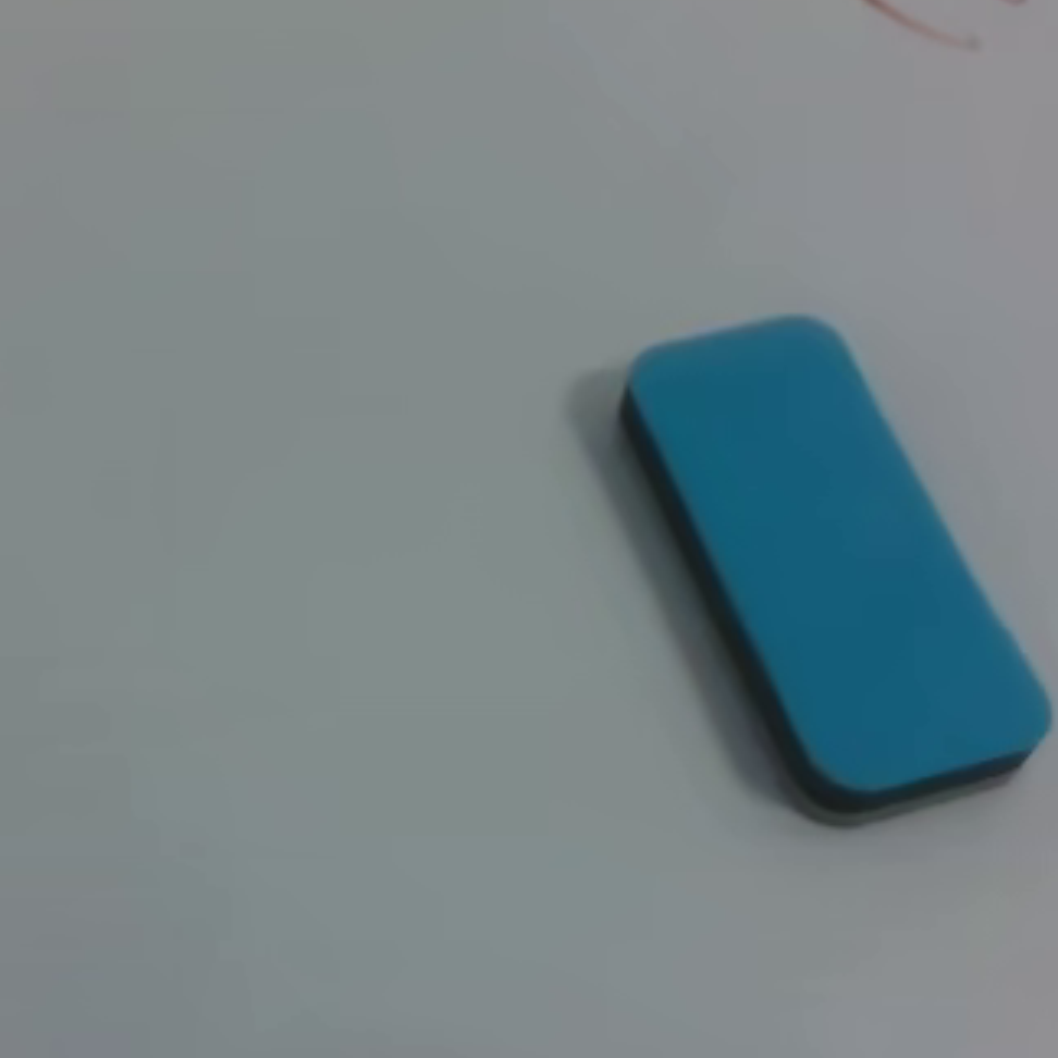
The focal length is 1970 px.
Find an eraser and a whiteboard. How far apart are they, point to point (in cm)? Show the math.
Eraser: at (896, 690), depth ≈ 37.9 cm
Whiteboard: at (226, 804), depth ≈ 38.1 cm
Gap across the image ≈ 13.0 cm
Depth gap = 38.1 - 37.9 = 0.2 cm
Straight-line distance = sqrt(gap across the image^2 + depth gap^2) = sqrt(13.0^2 + 0.2^2) = 13.0 cm
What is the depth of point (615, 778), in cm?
38.7
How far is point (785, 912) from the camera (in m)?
0.37
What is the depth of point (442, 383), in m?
0.44
